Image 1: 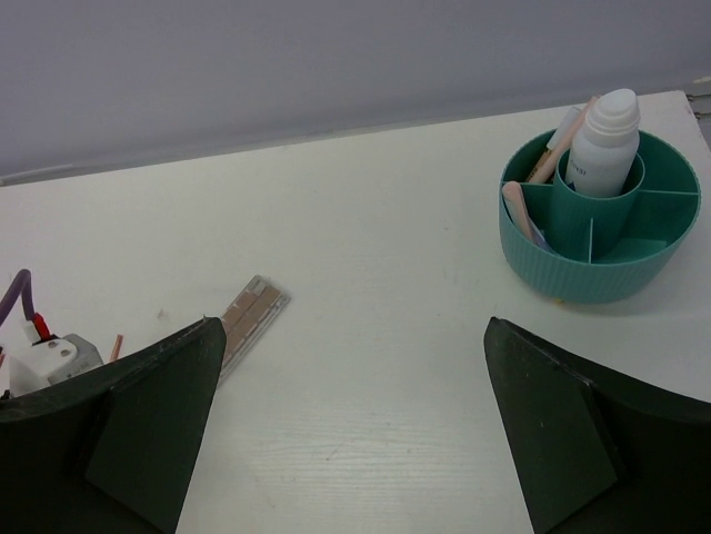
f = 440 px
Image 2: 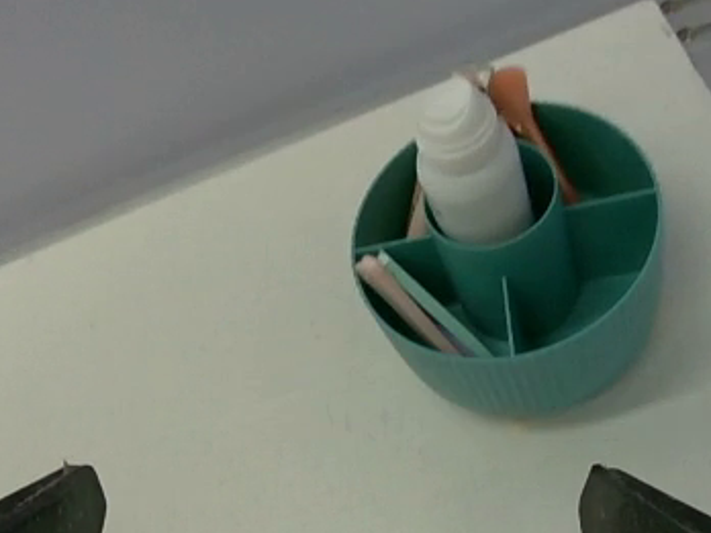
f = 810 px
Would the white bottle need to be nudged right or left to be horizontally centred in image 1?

left

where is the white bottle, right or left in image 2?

right

